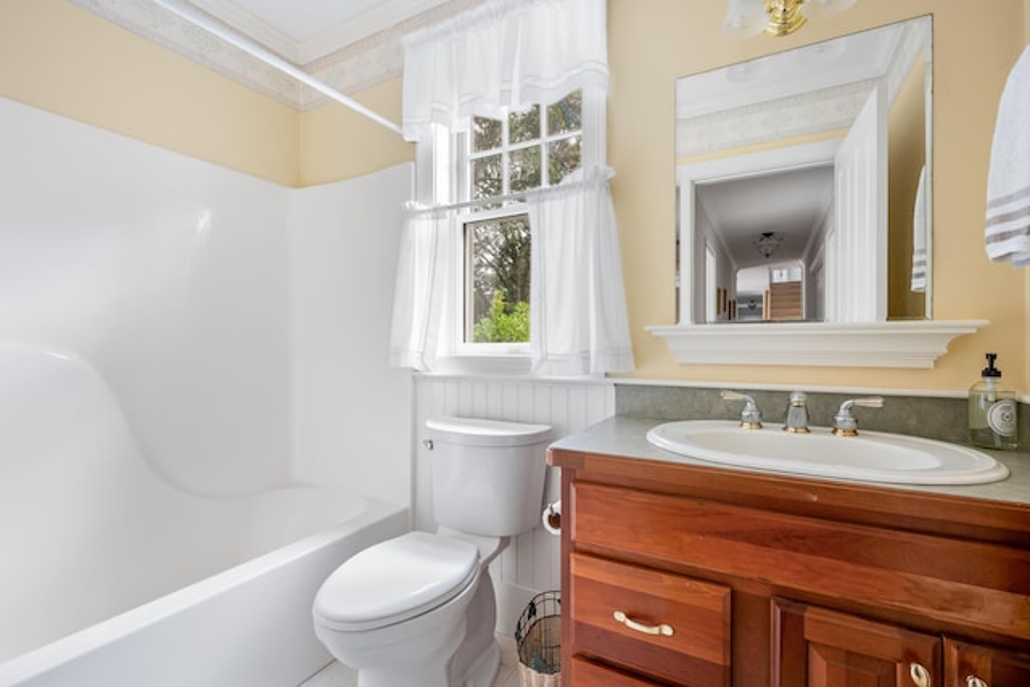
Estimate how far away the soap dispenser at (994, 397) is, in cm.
104.2
